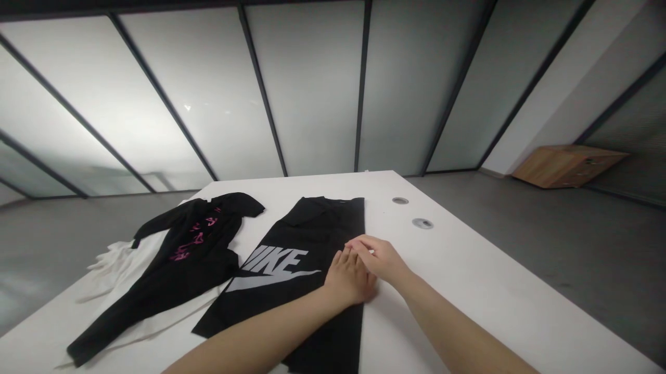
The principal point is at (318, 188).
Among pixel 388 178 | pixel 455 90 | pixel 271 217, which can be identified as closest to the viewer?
pixel 271 217

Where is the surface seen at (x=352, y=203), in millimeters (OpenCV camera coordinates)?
(148, 89, 709)

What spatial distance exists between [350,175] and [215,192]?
2.646 ft

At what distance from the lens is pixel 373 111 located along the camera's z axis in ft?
6.027

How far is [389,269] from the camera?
1.021 feet

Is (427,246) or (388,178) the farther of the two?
(388,178)

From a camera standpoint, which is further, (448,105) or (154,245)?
(448,105)

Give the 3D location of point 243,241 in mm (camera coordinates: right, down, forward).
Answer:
(-262, 247, 562)

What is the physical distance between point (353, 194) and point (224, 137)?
1904mm

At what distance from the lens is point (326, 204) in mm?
713

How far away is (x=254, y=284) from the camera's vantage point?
0.422m

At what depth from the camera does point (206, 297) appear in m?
0.391

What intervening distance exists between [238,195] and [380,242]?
75.8cm

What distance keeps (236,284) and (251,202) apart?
0.450 meters

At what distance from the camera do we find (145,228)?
603 mm

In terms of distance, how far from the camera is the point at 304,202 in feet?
2.475

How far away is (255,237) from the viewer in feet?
1.905

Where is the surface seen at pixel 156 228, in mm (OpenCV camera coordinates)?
(-594, 196, 591)

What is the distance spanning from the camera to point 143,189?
2685 millimetres

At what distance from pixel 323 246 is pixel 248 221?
342 millimetres

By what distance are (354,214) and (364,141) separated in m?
1.768

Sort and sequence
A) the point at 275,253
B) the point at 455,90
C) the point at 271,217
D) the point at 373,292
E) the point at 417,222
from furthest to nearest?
1. the point at 455,90
2. the point at 271,217
3. the point at 417,222
4. the point at 275,253
5. the point at 373,292

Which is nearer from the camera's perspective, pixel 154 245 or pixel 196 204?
pixel 154 245
